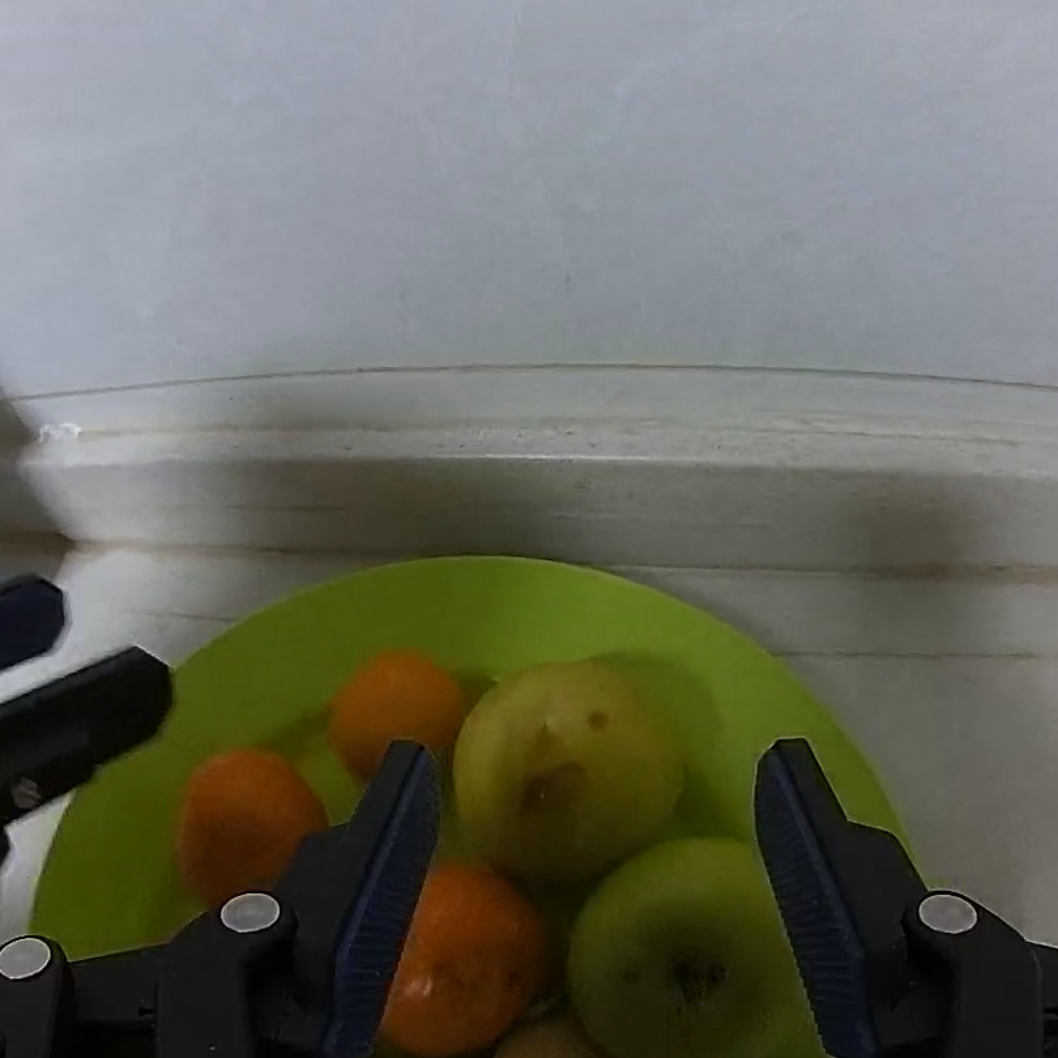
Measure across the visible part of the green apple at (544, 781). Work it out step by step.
True span: about 4.6 cm
Edges: (464, 835), (652, 710)
Apparent span = sqrt((652 - 464)^2 + (835 - 710)^2) = 226 px
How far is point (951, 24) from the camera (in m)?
0.126
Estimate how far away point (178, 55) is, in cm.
14.3
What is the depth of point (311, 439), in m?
0.229
